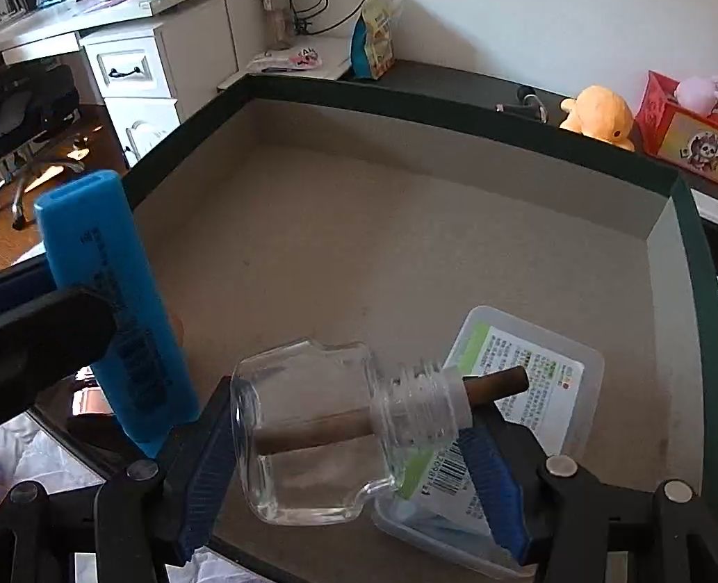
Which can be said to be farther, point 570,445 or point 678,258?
point 678,258

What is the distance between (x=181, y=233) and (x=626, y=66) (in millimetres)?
1207

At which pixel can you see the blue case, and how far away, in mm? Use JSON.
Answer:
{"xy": [119, 299], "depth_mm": 90}

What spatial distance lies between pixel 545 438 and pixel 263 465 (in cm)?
9.0

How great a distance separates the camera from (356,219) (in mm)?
238

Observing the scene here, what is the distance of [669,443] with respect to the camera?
0.446 feet

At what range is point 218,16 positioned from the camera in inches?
34.84

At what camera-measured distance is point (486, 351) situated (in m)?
0.15

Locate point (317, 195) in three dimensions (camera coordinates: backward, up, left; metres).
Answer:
(-0.250, 0.057, 0.024)

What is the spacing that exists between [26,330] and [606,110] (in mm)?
1014

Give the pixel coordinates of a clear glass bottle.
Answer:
[314,427]

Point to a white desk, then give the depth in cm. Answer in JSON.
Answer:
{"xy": [147, 45], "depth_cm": 76.5}

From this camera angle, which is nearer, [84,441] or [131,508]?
[131,508]

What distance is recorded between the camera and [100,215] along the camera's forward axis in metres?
0.08

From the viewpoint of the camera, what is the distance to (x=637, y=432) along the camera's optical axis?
0.505 feet

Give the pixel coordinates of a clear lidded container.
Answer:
(530, 379)

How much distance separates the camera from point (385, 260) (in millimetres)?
218

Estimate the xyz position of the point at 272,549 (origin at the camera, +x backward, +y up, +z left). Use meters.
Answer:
(-0.133, -0.094, 0.031)

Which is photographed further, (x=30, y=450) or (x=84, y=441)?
(x=30, y=450)

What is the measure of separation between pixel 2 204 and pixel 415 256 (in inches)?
81.12

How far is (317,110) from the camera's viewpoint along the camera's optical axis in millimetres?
253
